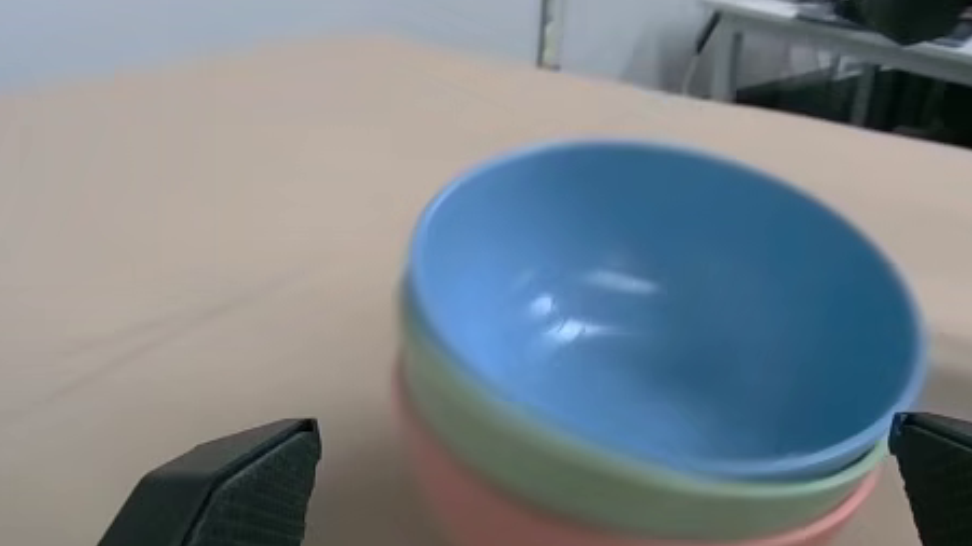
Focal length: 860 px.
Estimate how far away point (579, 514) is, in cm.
18.6
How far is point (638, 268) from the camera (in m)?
0.282
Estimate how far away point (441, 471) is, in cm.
20.8
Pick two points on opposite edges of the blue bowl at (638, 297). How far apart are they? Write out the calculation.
Real size ~ 13.2 cm
Edge pixels: (415, 232), (920, 381)
Size in pixels = sqrt((920 - 415)**2 + (381 - 232)**2) = 527 px
